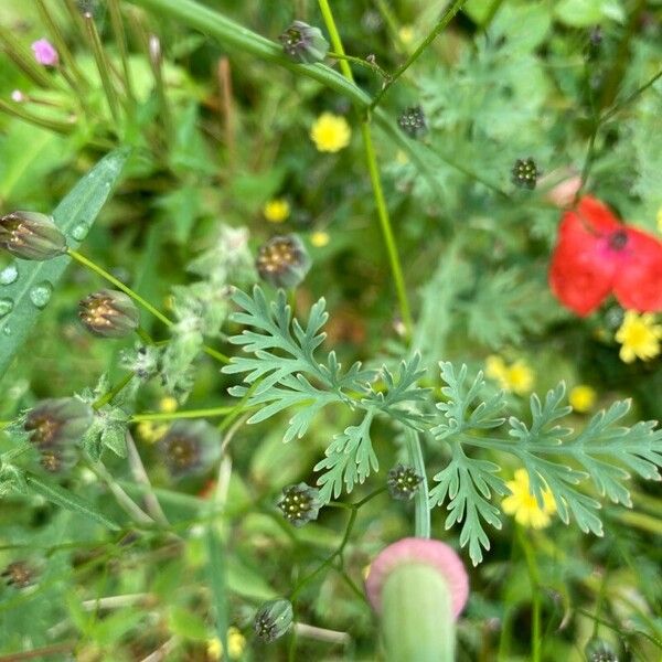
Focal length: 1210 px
Please report the distance between the lens and the slender stalk seen at (102,66). No need to be exact.
Answer: 22 cm
is the red petal seen at (584,257) more distant from the lens than the narrow green leaf seen at (68,501)
Answer: yes
What depth does the camera see the dark flower bud cluster seen at (57,430) at? No need to be exact.
Answer: 18 cm
Is the green stem seen at (422,487) further away from the camera than point (242,558)?
Answer: no
the depth at point (555,226)? No need to be exact.
Answer: 26 cm
In terms of distance from the camera, does point (514,41) exceed point (327,182)?
Answer: no
Straight-line distance, the narrow green leaf seen at (68,501) to the red petal seen at (584,257)? No need to be exact.
Answer: 11 cm
